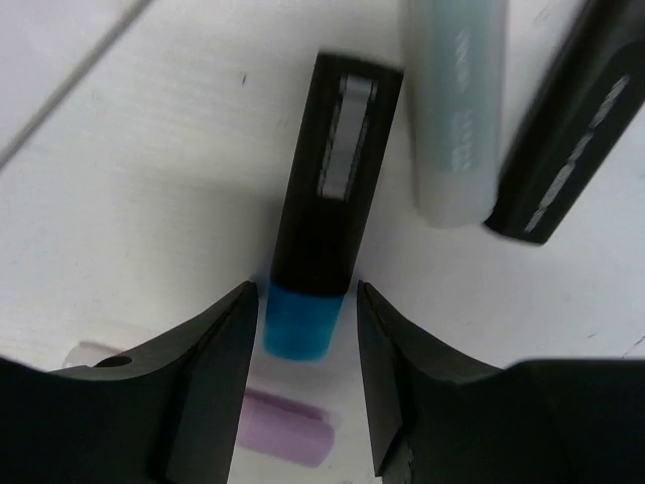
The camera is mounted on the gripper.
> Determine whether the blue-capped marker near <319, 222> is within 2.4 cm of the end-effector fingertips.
No
